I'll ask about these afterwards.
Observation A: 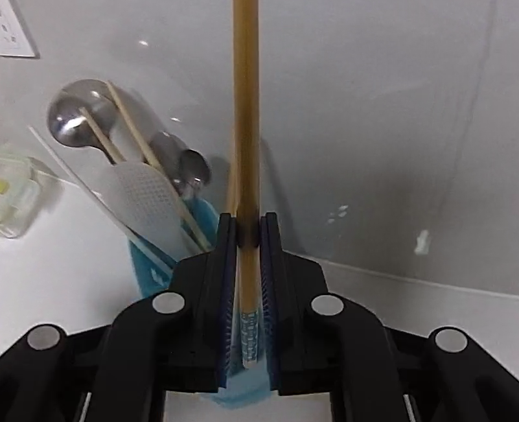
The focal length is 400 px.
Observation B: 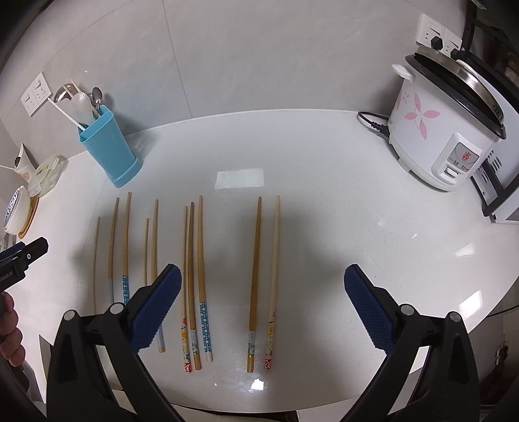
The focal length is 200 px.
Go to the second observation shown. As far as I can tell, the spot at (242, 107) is 418 mm from the camera.
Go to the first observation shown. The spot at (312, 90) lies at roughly 255 mm from the camera.
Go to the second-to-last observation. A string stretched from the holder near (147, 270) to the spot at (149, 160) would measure 97 mm.
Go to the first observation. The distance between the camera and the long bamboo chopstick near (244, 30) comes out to 91 mm.
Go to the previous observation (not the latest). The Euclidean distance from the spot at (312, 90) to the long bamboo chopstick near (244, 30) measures 172 mm.
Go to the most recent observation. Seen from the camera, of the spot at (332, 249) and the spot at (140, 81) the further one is the spot at (140, 81).
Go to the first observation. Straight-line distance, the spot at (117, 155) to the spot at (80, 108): 50 mm.
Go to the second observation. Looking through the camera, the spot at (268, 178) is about 324 mm away.
